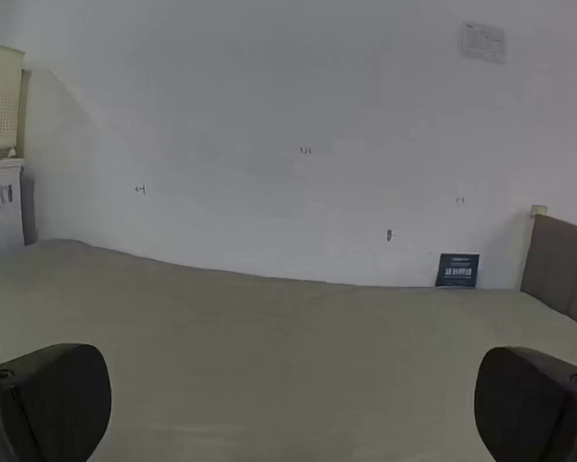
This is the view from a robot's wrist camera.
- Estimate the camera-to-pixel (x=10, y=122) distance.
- 107.2 centimeters
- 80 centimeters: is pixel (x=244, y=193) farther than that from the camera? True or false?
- true
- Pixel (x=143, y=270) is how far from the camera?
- 109.4 centimeters
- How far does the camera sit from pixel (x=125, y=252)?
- 124.1 centimeters
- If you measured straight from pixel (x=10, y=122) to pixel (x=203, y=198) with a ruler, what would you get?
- 99.7 centimeters
